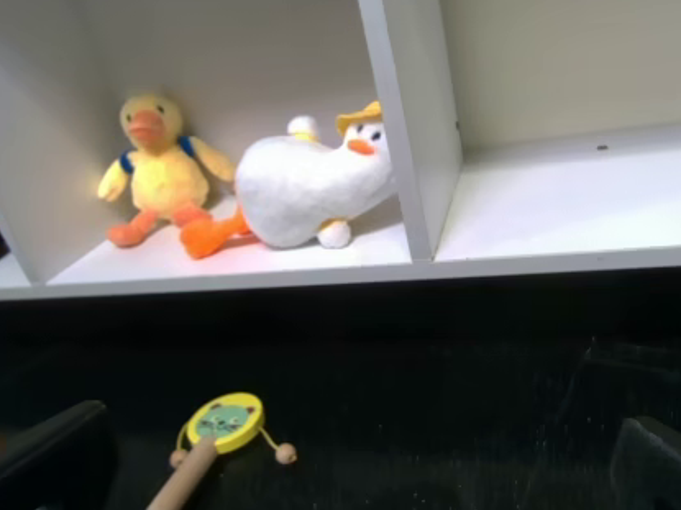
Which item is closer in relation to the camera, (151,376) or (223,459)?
(223,459)

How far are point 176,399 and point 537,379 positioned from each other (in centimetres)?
25.5

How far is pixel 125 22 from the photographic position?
1.562 feet

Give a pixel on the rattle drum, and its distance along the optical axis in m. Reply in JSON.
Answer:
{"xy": [214, 446], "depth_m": 0.335}

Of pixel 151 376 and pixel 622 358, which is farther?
pixel 151 376

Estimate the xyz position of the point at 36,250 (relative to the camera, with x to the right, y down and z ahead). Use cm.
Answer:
(-23.6, -0.4, 43.1)

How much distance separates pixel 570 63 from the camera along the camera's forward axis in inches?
16.56

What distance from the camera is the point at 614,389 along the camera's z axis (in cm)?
30.1

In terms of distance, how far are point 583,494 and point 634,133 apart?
30.1 cm

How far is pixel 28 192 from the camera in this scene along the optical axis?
1.399 feet

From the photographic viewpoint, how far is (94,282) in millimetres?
409

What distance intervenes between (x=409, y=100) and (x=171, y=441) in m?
0.266

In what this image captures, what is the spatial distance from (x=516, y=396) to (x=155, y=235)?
12.42 inches

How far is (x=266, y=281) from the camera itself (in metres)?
0.354

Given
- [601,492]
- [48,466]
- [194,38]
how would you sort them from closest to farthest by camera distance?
[48,466], [601,492], [194,38]

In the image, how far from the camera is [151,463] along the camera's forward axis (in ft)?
1.152

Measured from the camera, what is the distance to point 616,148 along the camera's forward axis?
0.405m

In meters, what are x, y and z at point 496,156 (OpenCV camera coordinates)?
(0.132, -0.083, 0.445)
